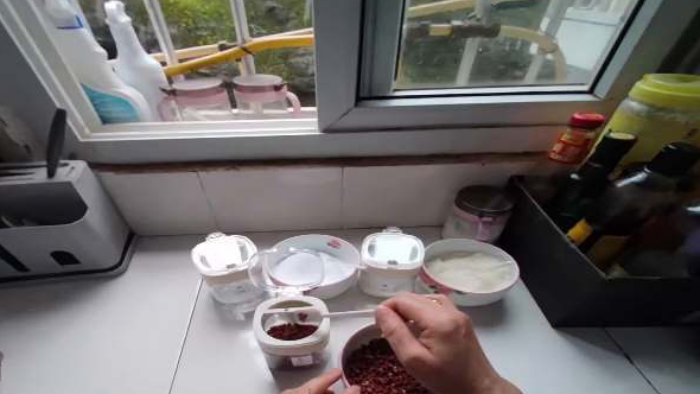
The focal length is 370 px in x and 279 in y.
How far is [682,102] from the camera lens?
43.2 centimetres

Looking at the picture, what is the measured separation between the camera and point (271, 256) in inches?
18.78

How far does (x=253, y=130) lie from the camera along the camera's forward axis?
527 millimetres

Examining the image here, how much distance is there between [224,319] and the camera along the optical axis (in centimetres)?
42.3

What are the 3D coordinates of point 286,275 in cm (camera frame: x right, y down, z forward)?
(-8.0, 13.1, 44.5)

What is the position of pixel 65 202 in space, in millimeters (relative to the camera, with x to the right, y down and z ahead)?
(-339, 10, 431)

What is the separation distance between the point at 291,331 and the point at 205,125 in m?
0.384

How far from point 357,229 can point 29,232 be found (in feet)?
1.416

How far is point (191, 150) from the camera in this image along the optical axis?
506mm

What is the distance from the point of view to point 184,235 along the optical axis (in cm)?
59.6

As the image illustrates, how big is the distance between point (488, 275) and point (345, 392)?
0.264m

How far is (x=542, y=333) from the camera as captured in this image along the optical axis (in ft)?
1.404

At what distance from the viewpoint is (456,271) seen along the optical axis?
0.474 metres

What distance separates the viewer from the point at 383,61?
20.30 inches

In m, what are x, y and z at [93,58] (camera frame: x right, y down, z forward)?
(-0.343, -0.238, 0.528)

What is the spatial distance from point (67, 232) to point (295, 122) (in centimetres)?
34.4
